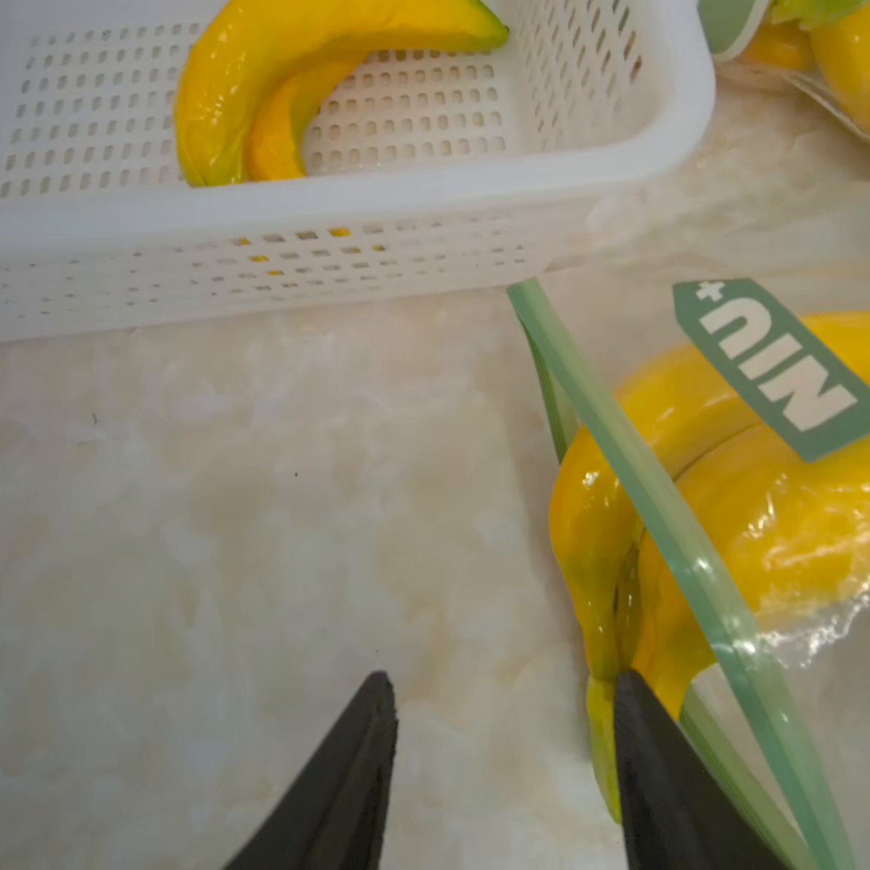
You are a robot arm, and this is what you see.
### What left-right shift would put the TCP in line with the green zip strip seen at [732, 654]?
right 4.8 centimeters

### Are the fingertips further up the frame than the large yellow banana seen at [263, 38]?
no

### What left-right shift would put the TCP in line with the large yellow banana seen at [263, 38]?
left 9.7 centimeters

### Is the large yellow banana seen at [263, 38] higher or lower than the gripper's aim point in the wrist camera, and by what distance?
up 12.9 centimeters

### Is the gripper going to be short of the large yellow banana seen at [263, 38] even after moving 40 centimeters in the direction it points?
no

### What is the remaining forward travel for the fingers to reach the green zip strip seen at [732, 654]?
about 0.9 centimeters

